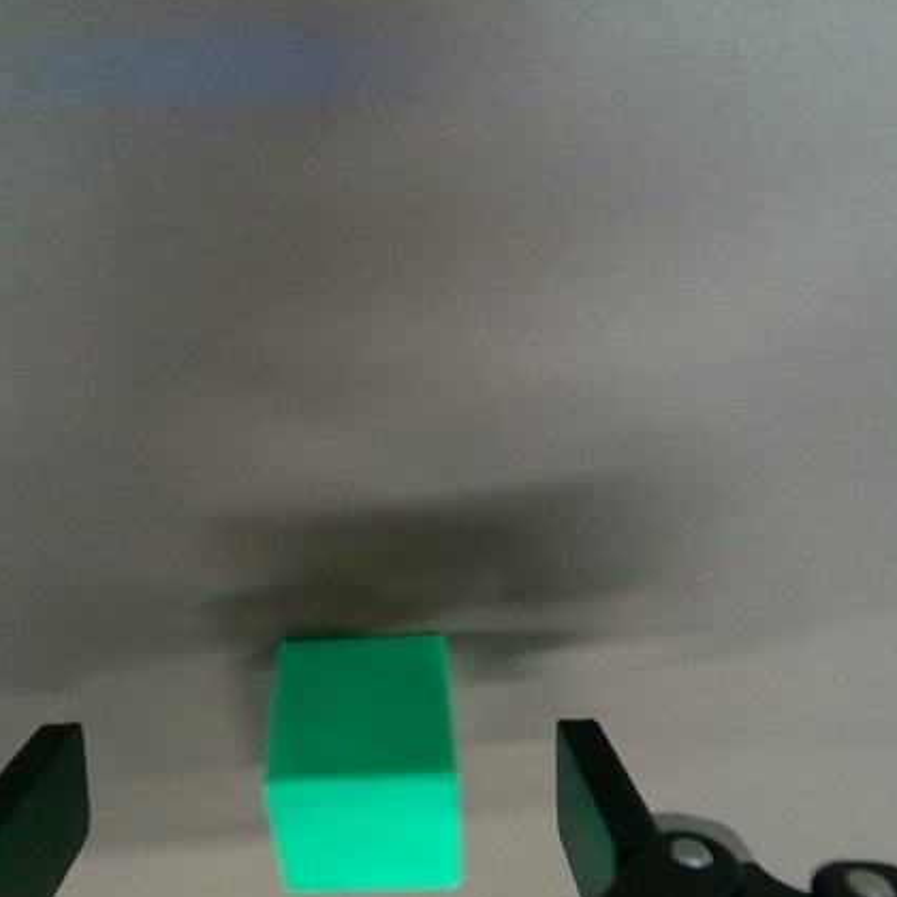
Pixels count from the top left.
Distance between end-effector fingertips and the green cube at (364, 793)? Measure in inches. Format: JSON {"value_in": 0.7}
